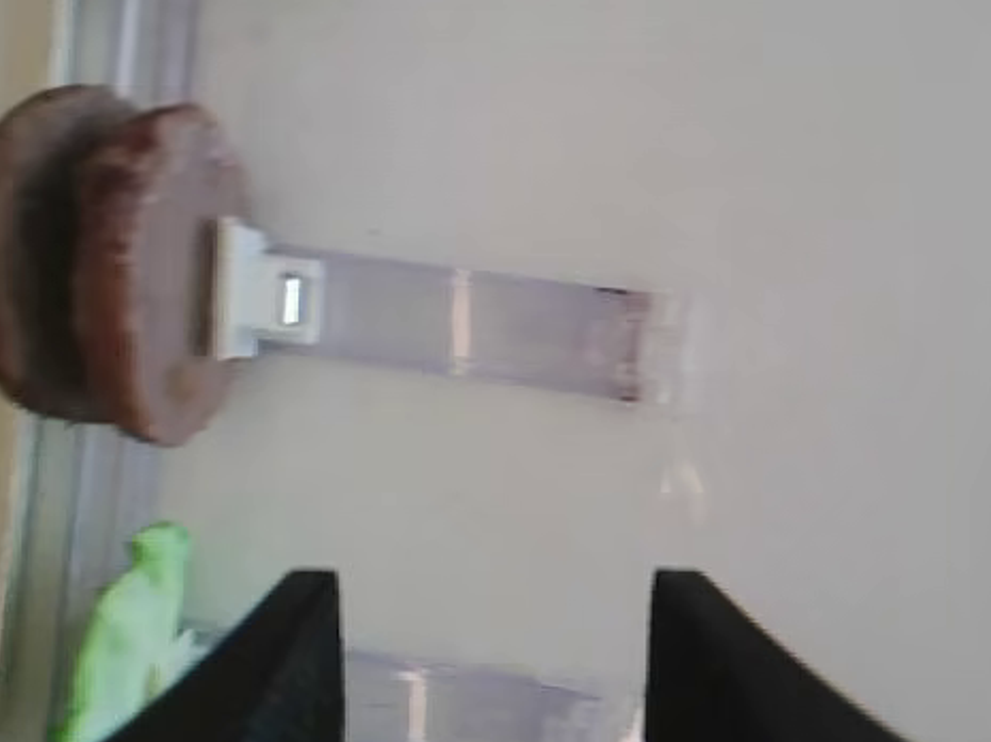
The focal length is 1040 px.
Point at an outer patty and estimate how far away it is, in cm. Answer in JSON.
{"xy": [24, 165], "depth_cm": 24.2}
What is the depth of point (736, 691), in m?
0.089
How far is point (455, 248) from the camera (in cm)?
32.2
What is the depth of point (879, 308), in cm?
31.5
